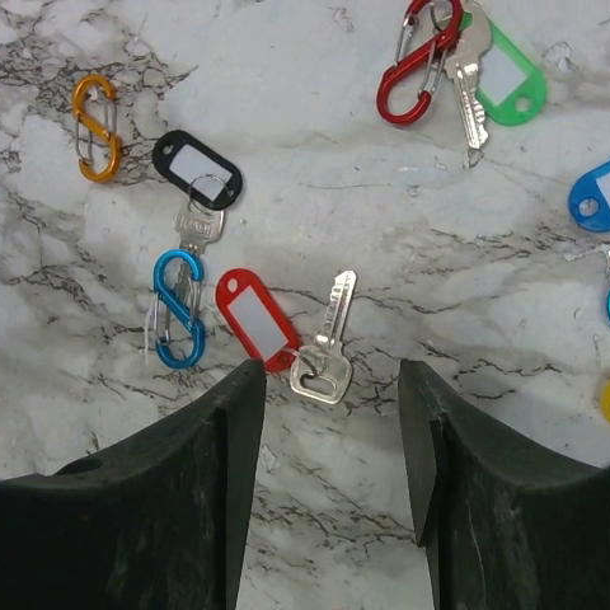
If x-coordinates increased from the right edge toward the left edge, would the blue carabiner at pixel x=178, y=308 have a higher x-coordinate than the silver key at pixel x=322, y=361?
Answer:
yes
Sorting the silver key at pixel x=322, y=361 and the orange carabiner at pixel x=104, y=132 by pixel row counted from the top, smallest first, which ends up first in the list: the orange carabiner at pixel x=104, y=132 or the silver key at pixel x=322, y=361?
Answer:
the orange carabiner
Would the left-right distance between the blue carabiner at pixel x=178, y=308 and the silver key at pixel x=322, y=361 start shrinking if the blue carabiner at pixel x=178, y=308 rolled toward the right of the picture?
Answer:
yes
